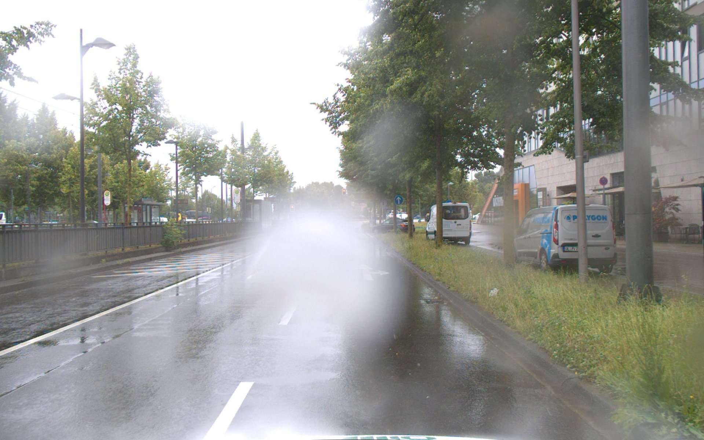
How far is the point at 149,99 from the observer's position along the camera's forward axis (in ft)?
73.2

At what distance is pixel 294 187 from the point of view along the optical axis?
7210 centimetres

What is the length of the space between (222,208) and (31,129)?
35.1m

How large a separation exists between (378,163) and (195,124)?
1091 cm

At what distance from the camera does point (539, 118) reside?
1291 cm

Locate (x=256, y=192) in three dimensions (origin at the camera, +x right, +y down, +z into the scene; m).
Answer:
(-10.56, -2.37, 62.02)

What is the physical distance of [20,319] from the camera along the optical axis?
13.9 metres

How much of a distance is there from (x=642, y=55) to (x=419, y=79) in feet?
23.8

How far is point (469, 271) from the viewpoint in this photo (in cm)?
1229

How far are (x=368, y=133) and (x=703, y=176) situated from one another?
16.2 m

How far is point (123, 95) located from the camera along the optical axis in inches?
845

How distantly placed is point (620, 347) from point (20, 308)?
13.0 meters

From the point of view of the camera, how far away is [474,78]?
1371 centimetres

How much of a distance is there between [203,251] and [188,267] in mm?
9573

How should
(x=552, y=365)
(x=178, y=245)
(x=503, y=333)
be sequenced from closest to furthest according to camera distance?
(x=552, y=365) < (x=503, y=333) < (x=178, y=245)

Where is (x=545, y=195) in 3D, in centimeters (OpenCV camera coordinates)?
(1510, -159, 4771)

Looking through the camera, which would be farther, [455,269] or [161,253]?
[161,253]

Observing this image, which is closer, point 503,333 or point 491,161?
point 503,333

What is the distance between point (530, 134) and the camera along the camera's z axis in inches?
515

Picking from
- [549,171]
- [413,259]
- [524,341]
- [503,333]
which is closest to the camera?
[524,341]

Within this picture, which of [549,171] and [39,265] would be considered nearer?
[39,265]

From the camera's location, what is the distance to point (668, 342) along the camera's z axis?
175 inches

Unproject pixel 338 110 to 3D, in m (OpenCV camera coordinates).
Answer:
(-0.72, -3.82, 22.32)
